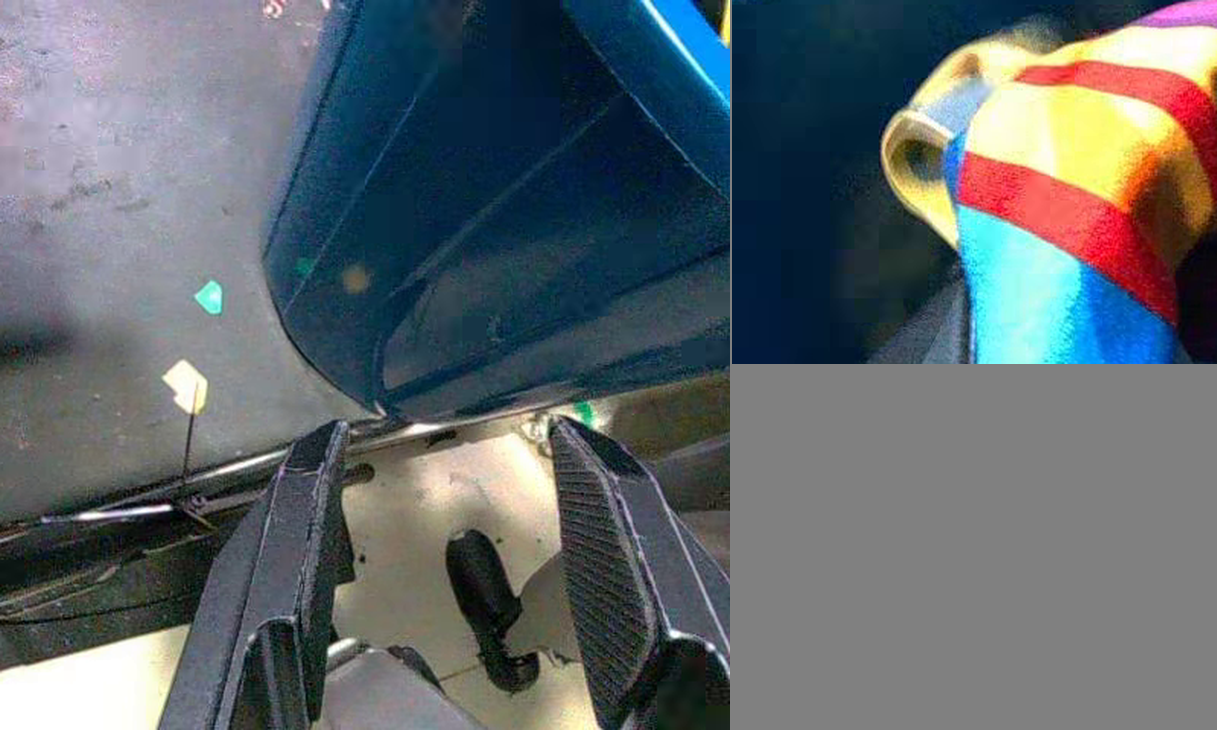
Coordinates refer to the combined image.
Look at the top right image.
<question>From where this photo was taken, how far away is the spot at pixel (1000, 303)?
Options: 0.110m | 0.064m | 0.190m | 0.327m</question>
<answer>0.064m</answer>
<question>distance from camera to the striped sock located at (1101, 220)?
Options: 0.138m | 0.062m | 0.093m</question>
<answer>0.062m</answer>
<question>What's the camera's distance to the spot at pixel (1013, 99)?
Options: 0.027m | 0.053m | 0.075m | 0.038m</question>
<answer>0.075m</answer>
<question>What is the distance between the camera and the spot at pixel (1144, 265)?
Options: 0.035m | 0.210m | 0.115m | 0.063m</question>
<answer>0.063m</answer>
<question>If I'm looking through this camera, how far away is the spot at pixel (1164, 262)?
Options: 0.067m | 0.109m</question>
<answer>0.067m</answer>
